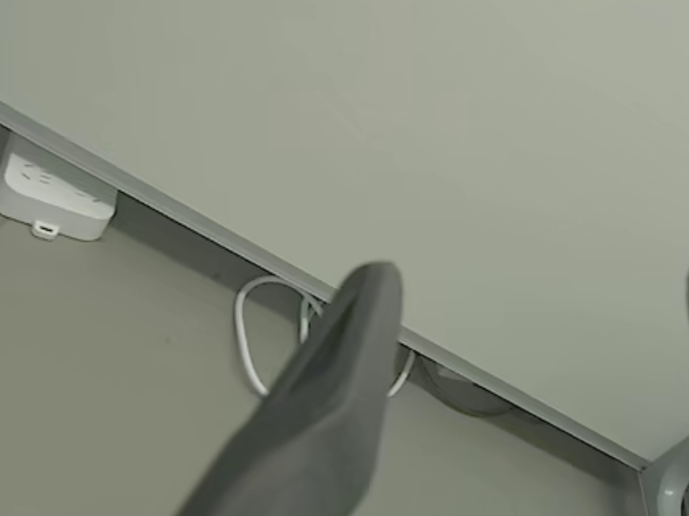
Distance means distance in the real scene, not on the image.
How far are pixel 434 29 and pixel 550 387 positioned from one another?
0.420m

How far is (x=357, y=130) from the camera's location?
0.682 m

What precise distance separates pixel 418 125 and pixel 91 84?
0.267m

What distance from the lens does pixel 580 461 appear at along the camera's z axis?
3.113 feet

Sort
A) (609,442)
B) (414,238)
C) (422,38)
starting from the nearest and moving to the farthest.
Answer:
(422,38) → (414,238) → (609,442)

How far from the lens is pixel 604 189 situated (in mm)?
670

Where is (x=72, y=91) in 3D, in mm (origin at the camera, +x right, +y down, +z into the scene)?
(-216, -138, 712)

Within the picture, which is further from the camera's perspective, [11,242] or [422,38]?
[11,242]

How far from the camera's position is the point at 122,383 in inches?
28.00

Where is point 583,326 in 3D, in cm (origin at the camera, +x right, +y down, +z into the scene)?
(24.2, 7.3, 77.1)

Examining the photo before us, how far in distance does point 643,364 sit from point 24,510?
561 millimetres

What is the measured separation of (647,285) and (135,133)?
48.5 cm

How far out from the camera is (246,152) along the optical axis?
71.7 cm

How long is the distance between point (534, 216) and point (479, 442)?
0.307m

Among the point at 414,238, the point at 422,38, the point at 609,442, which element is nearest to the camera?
the point at 422,38

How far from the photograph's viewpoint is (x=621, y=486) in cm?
95.9

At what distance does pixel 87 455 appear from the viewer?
0.655 metres

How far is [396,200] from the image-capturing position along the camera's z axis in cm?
71.9

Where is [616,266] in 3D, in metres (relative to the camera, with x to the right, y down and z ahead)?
(0.260, 0.010, 0.719)

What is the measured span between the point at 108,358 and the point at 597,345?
17.85 inches

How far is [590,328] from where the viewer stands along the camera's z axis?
772mm
